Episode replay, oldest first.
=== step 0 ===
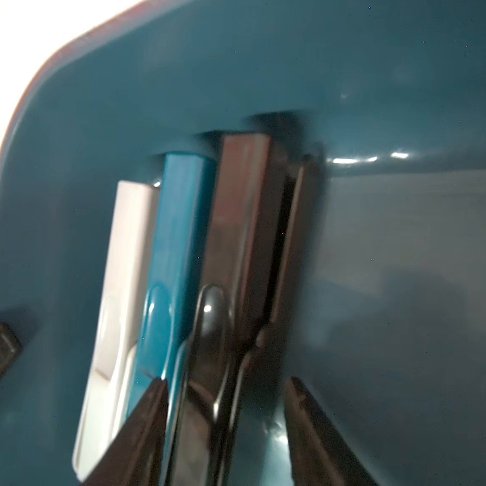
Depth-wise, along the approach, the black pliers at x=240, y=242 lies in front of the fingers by 0.9 inches.
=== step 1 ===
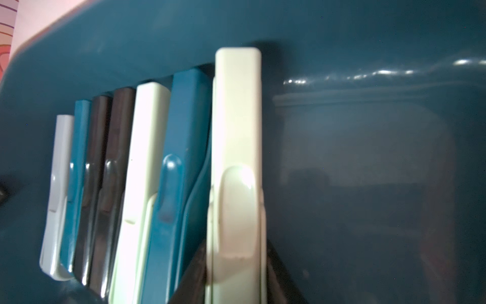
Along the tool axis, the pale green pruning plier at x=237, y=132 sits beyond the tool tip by 0.4 inches.
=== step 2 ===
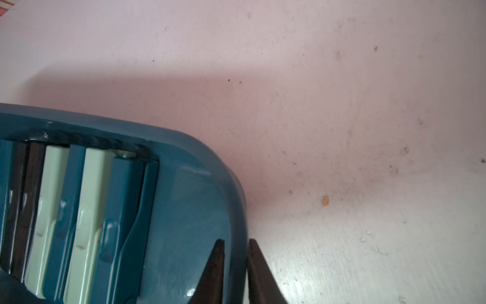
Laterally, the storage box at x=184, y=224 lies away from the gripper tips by 2.0 inches left.
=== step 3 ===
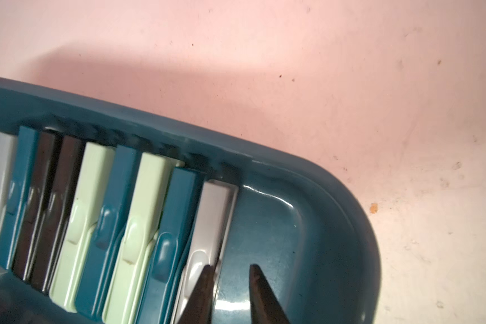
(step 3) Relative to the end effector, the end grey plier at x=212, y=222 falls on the left.
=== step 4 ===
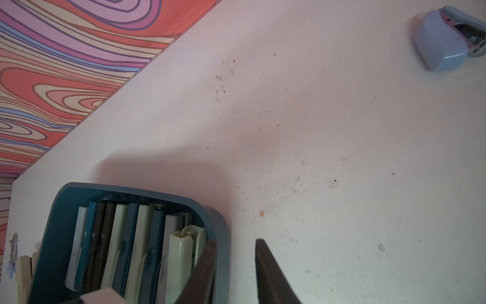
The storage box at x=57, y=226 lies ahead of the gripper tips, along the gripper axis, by 6.4 inches.
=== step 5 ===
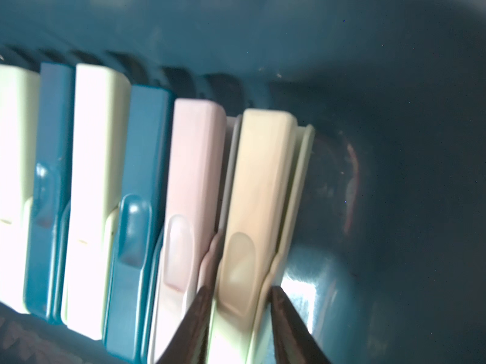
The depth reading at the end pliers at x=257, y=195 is 3.4 inches.
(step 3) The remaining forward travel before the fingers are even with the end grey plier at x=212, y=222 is 1.9 inches.
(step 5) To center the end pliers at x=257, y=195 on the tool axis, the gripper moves 0.3 inches right and 1.7 inches up.
